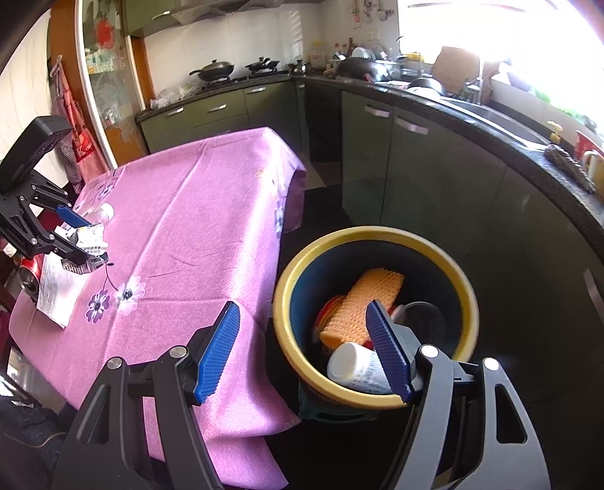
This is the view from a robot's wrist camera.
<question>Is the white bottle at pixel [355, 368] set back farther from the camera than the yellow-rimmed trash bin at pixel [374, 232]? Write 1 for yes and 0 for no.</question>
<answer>0</answer>
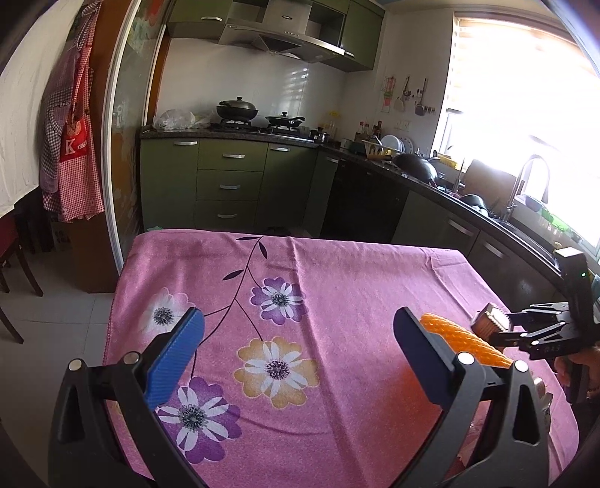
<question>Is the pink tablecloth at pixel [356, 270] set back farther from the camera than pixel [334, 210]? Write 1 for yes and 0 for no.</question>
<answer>0</answer>
